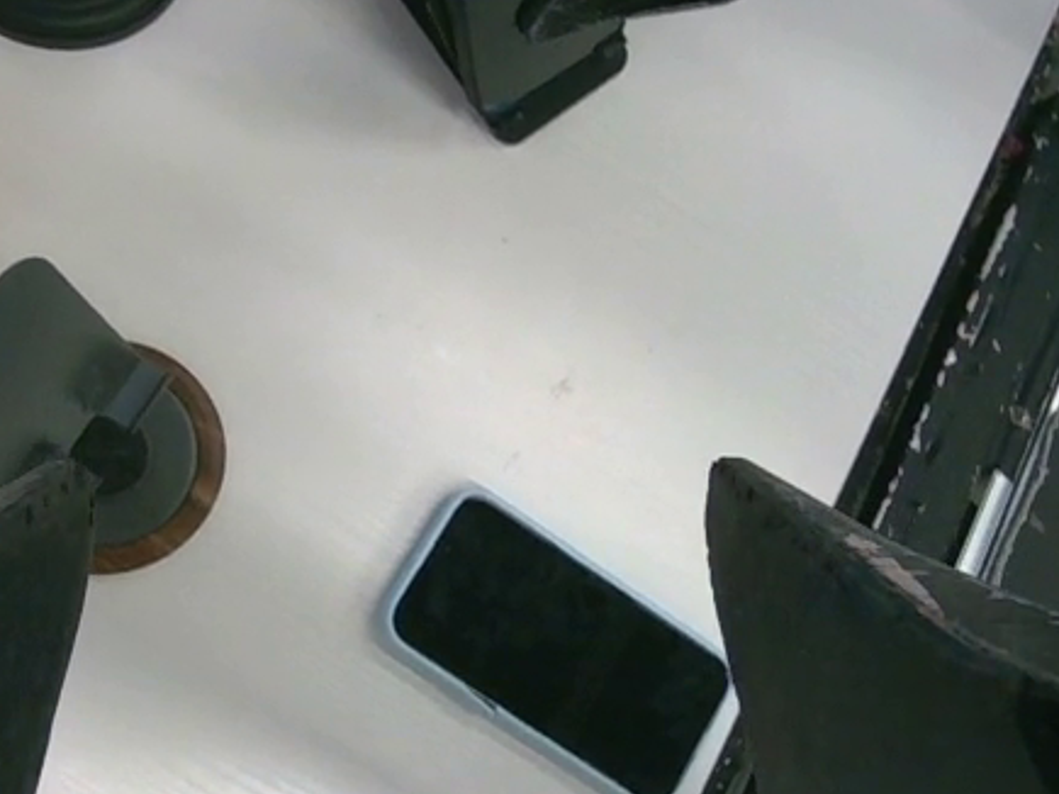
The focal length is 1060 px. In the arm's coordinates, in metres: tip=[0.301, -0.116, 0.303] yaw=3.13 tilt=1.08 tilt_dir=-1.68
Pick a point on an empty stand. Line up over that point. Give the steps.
Empty stand: at (91, 427)
Going straight down, the gripper lands at: (277, 529)
Offset right in the picture ≈ -0.069 m
Offset up in the picture ≈ 0.034 m
Picture right, in the arm's axes = (cos(yaw), sin(yaw)) = (cos(3.13), sin(3.13)) = (-1.000, 0.012)
Picture up, in the arm's axes = (-sin(yaw), cos(yaw)) = (-0.012, -1.000)
Move = offset right · picture right + offset up · picture up = -0.069 · (-1.000, 0.012) + 0.034 · (-0.012, -1.000) = (0.069, -0.035) m
Goal = tip + move = (0.301, -0.116) + (0.069, -0.035) = (0.370, -0.151) m
Distance to move = √(0.069² + (-0.035)²) = 0.077 m
Lined up before the move (within 0.02 m)? 0.077 ≥ 0.02, so no
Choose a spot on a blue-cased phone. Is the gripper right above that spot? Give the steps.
Blue-cased phone: at (553, 646)
Going straight down, the gripper lands at: (277, 529)
Offset right in the picture ≈ 0.116 m
Offset up in the picture ≈ -0.049 m
Picture right, in the arm's axes = (cos(yaw), sin(yaw)) = (cos(3.13), sin(3.13)) = (-1.000, 0.012)
Picture up, in the arm's axes = (-sin(yaw), cos(yaw)) = (-0.012, -1.000)
Move = offset right · picture right + offset up · picture up = 0.116 · (-1.000, 0.012) + (-0.049) · (-0.012, -1.000) = (-0.115, 0.050) m
Goal = tip + move = (0.301, -0.116) + (-0.115, 0.050) = (0.186, -0.066) m
Distance to move = √((-0.115)² + 0.050²) = 0.125 m
Lined up (within 0.02 m)? 0.125 ≥ 0.02, so no
